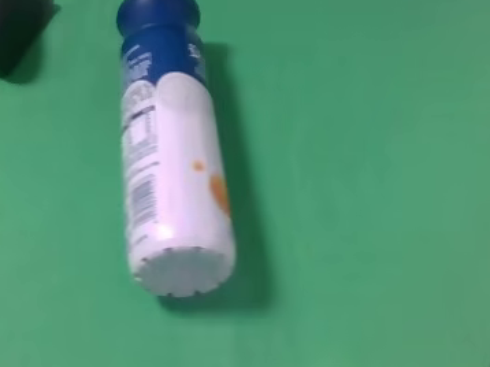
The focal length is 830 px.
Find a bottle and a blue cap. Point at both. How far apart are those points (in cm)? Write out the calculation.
Bottle: pixel (181, 237), depth ≈ 37.6 cm
Blue cap: pixel (156, 4), depth ≈ 46.8 cm
Difference in the image plane ≈ 11.9 cm
Depth difference = 46.8 - 37.6 = 9.2 cm
Total distance = √(difference in the image plane² + depth difference²) = √(11.9² + 9.2²) = 15.0 cm
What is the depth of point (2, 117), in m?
0.494
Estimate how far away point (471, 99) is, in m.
0.493
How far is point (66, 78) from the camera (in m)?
0.515
